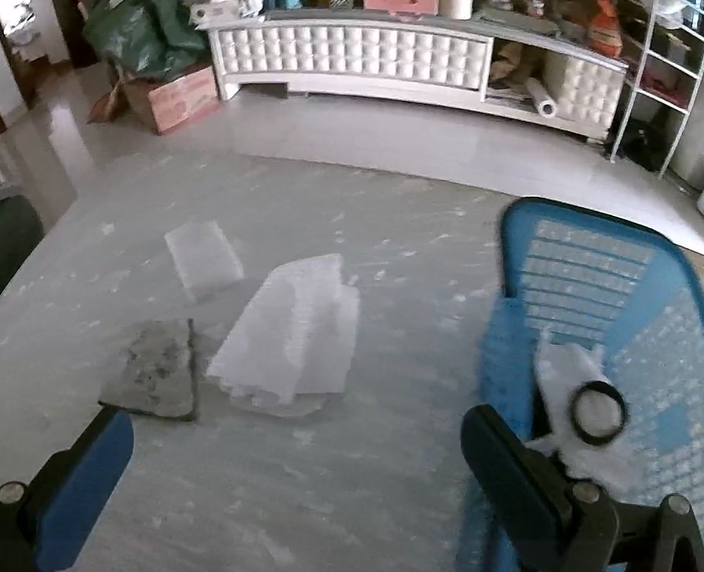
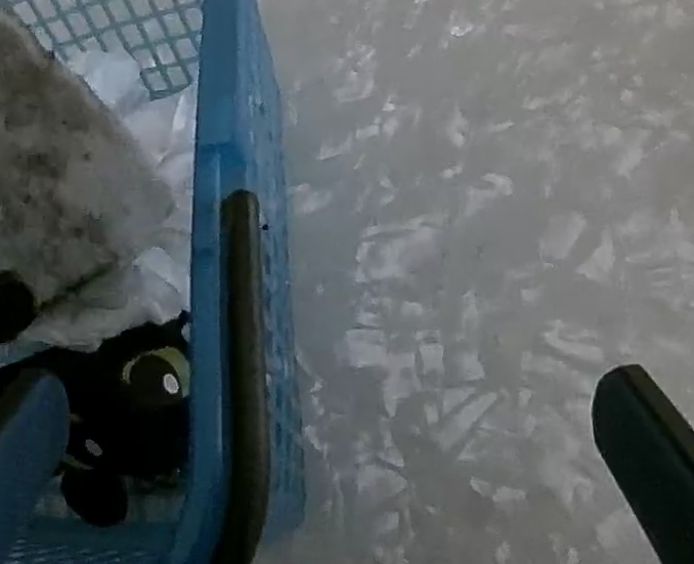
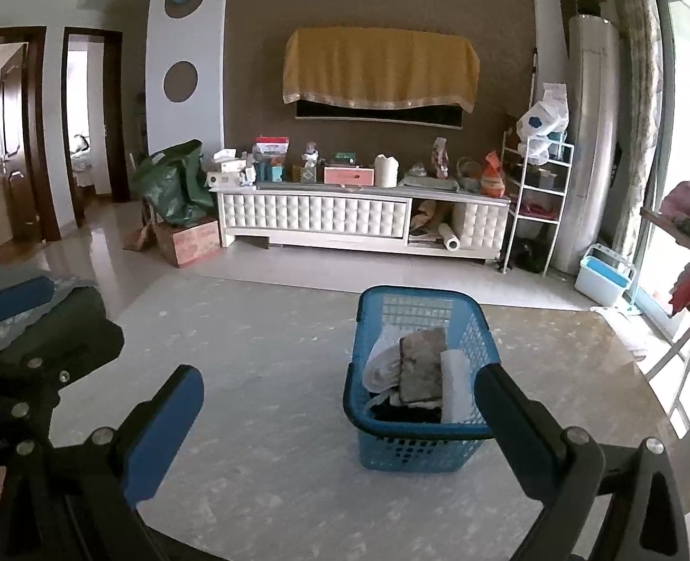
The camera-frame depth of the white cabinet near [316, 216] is 178 cm.
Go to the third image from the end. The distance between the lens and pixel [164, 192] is 45 cm.
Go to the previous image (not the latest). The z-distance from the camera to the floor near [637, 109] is 26 cm.
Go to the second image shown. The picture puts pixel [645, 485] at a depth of 9 cm.
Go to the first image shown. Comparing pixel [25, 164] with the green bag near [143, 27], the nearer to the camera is the green bag near [143, 27].
